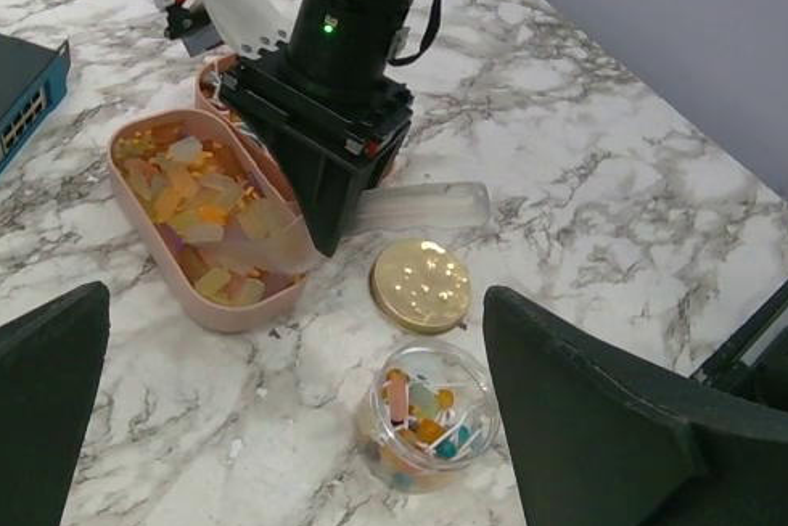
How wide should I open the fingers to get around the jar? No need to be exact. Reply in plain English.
The jar: about 9 cm.
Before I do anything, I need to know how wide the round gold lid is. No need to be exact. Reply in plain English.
I'd estimate 8 cm.
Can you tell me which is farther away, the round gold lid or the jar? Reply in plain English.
The round gold lid lies farther out.
